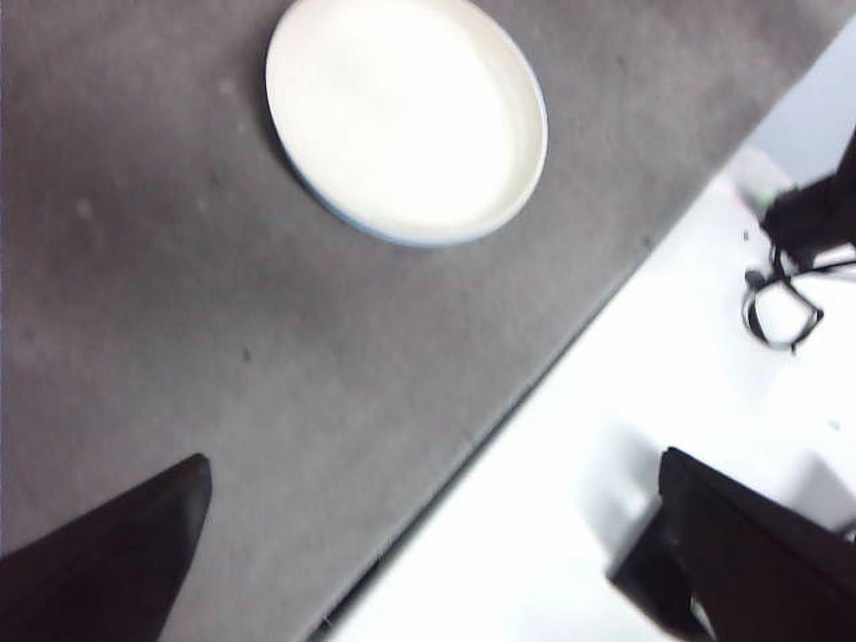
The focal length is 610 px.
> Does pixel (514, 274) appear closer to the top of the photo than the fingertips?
yes
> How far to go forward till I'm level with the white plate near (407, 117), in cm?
roughly 36.4 cm
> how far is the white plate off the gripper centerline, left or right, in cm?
2.4 cm left
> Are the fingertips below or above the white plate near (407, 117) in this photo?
below
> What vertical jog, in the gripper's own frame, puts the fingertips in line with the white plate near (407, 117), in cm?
5.6 cm up
